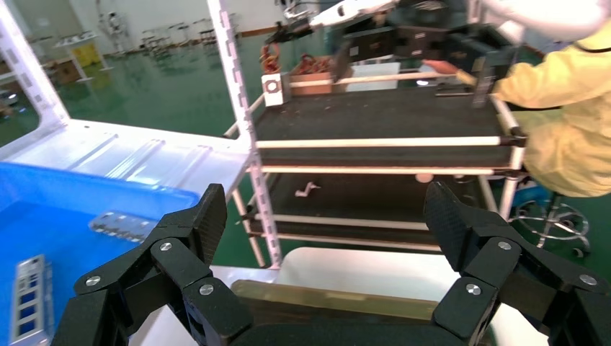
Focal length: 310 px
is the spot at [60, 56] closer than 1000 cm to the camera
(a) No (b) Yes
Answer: b
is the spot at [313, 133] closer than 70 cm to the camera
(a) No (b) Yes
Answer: a
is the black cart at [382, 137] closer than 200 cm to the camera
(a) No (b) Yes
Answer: b
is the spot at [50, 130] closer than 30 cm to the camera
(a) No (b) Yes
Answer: a
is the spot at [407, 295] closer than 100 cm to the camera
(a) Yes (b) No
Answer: a
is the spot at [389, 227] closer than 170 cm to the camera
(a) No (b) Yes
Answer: b
